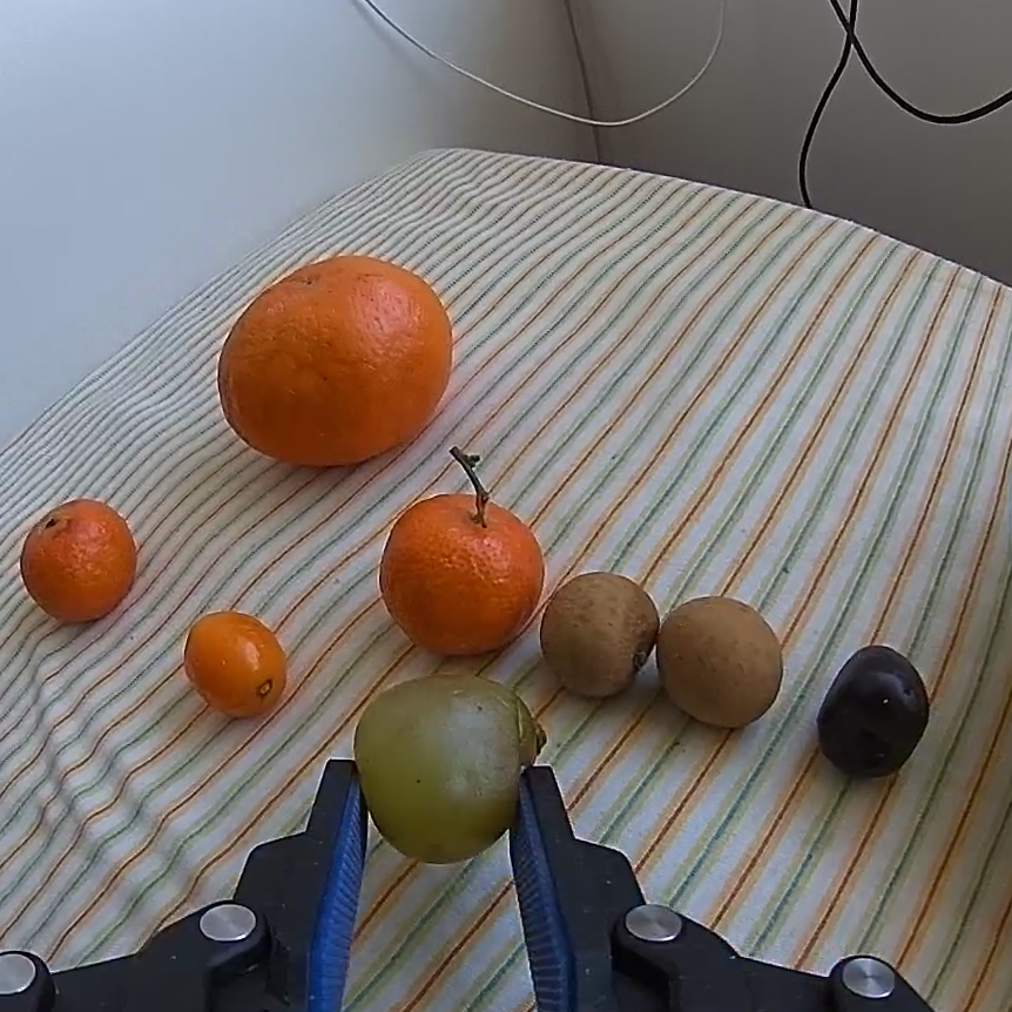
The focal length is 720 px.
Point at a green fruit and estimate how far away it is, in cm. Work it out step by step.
Position in the image: (440, 749)
Opposite edges: (402, 852), (472, 677)
Size in pixels = √((472 − 402)² + (852 − 677)²) = 188 px
Real size ≈ 3.0 cm
Distance from the camera = focal length × real size / size in pixels = 720 × 3.0 / 188 = 11.5 cm
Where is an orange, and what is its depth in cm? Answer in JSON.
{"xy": [337, 362], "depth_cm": 18.7}
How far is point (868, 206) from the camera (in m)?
0.36
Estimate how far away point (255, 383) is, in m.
0.19
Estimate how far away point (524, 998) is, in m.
0.12
